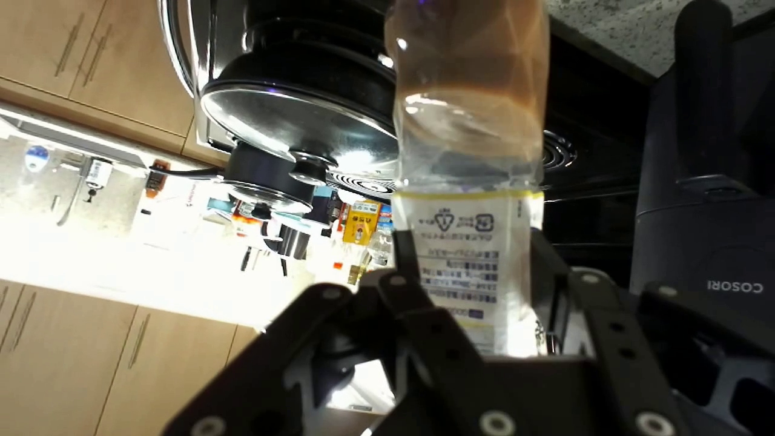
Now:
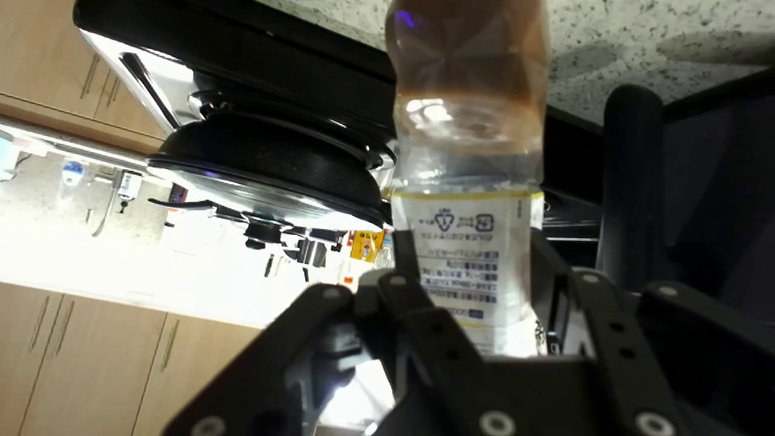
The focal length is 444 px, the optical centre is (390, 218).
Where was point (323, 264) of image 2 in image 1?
[303, 257]
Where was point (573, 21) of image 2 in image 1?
out of view
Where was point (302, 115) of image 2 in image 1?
[370, 45]
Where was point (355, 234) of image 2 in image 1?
[348, 218]
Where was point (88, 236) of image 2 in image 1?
[52, 225]
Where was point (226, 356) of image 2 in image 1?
[199, 351]
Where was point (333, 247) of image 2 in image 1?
[323, 231]
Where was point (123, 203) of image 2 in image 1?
[91, 192]
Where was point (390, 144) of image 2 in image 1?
hidden
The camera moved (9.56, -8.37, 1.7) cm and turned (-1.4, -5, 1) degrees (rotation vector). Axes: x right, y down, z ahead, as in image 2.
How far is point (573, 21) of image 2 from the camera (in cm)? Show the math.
Same point in image 1: out of view, so can't triangulate
Depth by eye ≈ 26.6 cm
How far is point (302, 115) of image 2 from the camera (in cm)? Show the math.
Same point in image 1: (370, 45)
Lens distortion: small
Without the rotation = (370, 45) rotated by (1.4, 5, -1) degrees = (406, 32)
Disparity in x = 406 - 302 = 104 px
Pixels from centre = 406 - 390 = 16 px
Depth = (focal length × move right - pixels from centre × move ahead) / disparity = (444 × 9.56 - 16 × 1.7) / 104 = (4244.64 - 27.2) / 104 = 4217.44 / 104 = 40.6 cm
